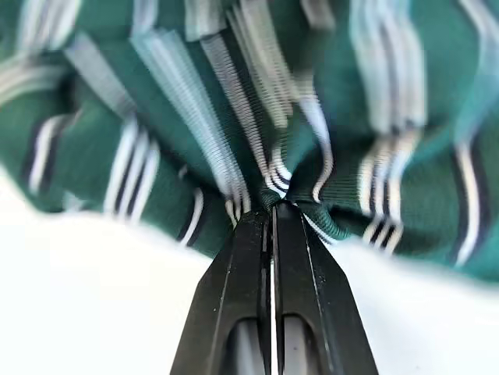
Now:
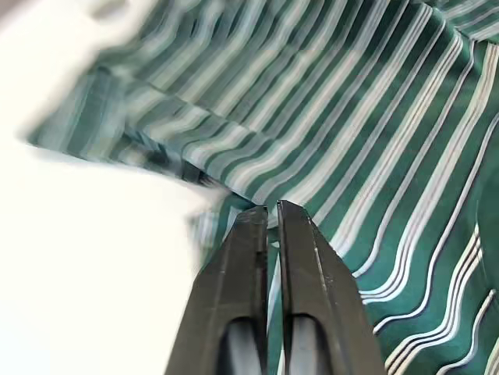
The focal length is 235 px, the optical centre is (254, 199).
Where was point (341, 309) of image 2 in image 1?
on the gripper
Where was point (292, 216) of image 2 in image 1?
on the gripper
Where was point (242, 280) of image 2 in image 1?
on the gripper
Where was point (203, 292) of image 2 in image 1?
on the gripper
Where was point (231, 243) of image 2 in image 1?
on the gripper
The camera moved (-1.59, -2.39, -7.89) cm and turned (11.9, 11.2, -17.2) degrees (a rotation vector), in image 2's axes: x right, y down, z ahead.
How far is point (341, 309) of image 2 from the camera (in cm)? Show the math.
Same point in image 1: it moves with the camera, so can't triangulate
Estimated depth ≈ 5.4 cm
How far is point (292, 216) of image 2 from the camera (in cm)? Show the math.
Same point in image 1: it moves with the camera, so can't triangulate
Estimated depth ≈ 7.8 cm
